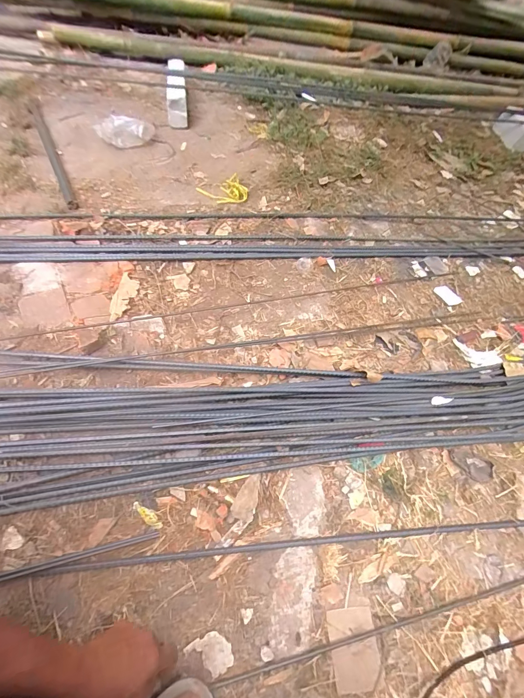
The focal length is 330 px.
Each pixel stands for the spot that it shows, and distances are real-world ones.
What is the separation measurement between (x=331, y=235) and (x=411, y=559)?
841 mm

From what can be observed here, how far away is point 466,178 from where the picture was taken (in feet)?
4.618

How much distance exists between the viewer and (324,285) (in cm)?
90.7

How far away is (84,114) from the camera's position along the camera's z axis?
3.210 ft

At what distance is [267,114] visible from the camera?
1.374 metres

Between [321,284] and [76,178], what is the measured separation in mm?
752

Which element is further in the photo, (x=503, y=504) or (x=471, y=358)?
(x=471, y=358)

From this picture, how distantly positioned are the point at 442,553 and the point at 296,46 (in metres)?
2.508

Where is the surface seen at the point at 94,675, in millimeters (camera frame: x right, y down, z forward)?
(-187, 364, 362)

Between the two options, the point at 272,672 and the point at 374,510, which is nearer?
the point at 272,672

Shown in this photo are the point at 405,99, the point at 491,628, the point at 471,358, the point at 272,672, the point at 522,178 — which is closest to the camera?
the point at 272,672

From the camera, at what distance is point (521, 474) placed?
2.252 feet

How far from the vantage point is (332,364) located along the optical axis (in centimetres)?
78.3

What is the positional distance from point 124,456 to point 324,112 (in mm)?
1650

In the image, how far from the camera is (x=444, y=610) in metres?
0.541

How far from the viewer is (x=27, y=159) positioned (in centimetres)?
88.0

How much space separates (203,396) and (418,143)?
1.594 meters

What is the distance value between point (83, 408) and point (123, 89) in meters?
1.128

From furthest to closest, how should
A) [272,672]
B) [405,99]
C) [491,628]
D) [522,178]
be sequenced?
1. [405,99]
2. [522,178]
3. [491,628]
4. [272,672]

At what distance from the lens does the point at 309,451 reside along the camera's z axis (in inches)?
24.93

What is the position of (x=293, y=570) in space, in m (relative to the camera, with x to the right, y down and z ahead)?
(0.053, 0.375, 0.550)

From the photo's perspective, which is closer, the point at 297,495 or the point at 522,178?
the point at 297,495

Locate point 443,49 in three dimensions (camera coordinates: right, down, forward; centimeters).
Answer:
(112.9, -186.5, 202.0)
